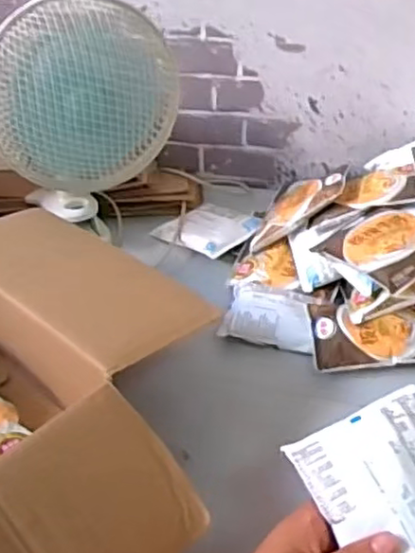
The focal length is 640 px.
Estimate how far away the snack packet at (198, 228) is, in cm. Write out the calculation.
Edge pixels: (150, 235), (261, 218)
Real size ≈ 14.6 cm
Size in the image = √((261 − 150)² + (235 − 218)²) = 112 px
Distance from the camera = focal length × real size / size in the image = 640 × 14.6 / 112 = 83.4 cm
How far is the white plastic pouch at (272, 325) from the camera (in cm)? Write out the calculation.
Edge pixels: (219, 325), (314, 345)
Real size ≈ 10.3 cm
Size in the image = √((314 − 219)² + (345 − 325)²) = 97 px
Distance from the camera = focal length × real size / size in the image = 640 × 10.3 / 97 = 68.0 cm
